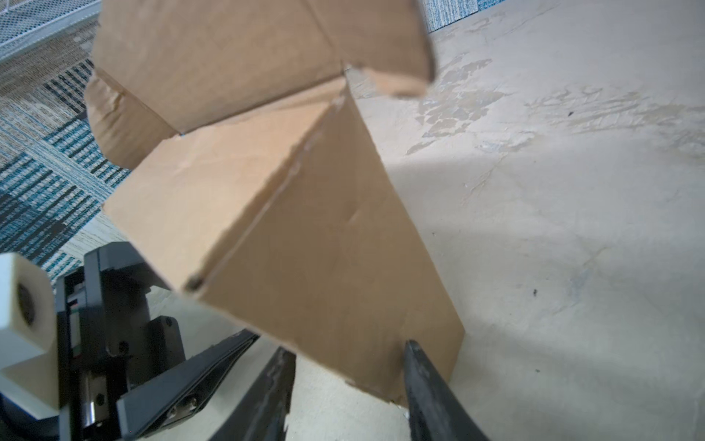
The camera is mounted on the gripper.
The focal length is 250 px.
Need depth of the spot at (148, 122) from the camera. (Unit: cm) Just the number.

14

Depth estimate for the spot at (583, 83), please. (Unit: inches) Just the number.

9

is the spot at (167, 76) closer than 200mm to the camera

Yes

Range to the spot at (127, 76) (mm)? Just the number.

119

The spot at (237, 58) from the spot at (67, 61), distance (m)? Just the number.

0.73

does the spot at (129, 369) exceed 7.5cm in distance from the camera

Yes

